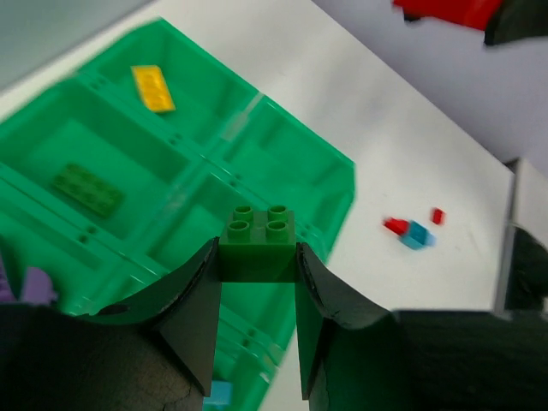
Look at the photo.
How wide is the green plate, for grasping purposes? -> roughly 3.3 cm
how long is the thing, the green plate -> roughly 6.5 cm
distance the green plate at (87,189) and the green two-by-two brick at (258,243) -> roughly 28.5 cm
